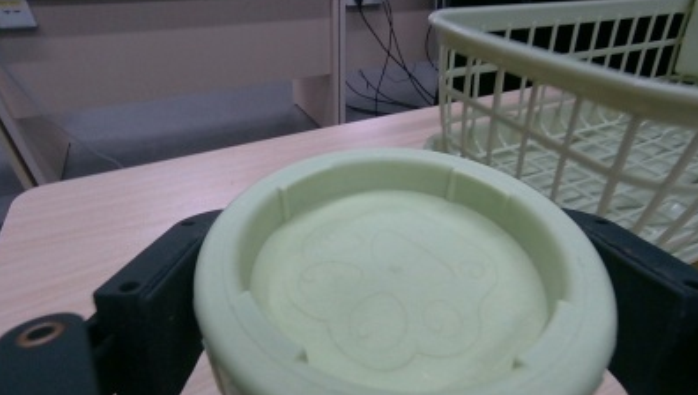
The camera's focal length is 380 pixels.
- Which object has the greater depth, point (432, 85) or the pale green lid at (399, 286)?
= point (432, 85)
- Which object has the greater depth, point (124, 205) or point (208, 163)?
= point (208, 163)
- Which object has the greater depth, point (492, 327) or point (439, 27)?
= point (439, 27)
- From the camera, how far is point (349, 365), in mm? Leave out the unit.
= 67
